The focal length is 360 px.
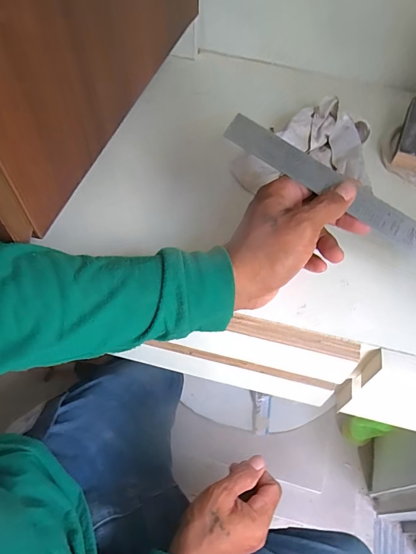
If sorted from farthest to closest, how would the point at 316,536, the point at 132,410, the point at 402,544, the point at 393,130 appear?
the point at 402,544 → the point at 132,410 → the point at 393,130 → the point at 316,536

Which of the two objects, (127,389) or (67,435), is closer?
(67,435)

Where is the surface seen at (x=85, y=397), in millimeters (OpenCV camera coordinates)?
(-184, 184, 537)

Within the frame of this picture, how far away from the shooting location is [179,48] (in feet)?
1.98

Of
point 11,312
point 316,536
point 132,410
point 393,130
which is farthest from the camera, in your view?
point 132,410

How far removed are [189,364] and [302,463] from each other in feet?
1.46

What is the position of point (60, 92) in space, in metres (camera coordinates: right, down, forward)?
(-0.119, -0.147, 0.317)

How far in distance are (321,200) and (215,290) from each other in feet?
0.37

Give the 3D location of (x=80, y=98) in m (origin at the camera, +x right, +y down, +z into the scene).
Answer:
(-0.107, -0.149, 0.329)

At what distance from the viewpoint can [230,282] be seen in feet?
0.92

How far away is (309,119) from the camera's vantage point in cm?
46.0

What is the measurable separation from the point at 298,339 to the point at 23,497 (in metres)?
0.33

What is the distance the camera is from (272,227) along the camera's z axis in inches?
11.13

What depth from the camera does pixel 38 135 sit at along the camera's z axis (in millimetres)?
374

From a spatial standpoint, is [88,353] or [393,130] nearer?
[88,353]

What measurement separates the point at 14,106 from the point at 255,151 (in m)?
0.21

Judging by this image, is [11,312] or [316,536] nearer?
[11,312]

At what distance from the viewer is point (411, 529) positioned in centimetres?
61.6

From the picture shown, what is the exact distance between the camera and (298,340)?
1.024ft

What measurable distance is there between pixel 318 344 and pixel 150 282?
0.512 ft

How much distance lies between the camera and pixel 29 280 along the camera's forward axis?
0.867 feet

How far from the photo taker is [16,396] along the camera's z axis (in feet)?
2.35

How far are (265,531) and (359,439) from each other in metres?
0.43
